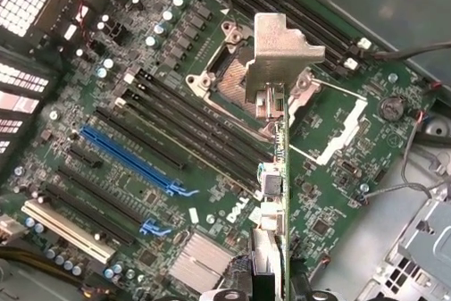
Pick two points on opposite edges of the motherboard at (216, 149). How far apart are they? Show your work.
Physical size ≈ 28.6 cm
Endpoints: (74, 59), (346, 231)
Apparent size = √((346 − 74)² + (231 − 59)²) = 322 px
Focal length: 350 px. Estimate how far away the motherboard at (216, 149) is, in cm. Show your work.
Distance = focal length × physical size / apparent size = 350 × 28.6 / 322 = 31.1 cm
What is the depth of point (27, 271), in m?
0.294
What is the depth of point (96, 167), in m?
0.310
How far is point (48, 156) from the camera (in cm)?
31.0
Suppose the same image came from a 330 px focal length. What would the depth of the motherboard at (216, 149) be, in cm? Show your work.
Distance = focal length × physical size / apparent size = 330 × 28.6 / 322 = 29.3 cm
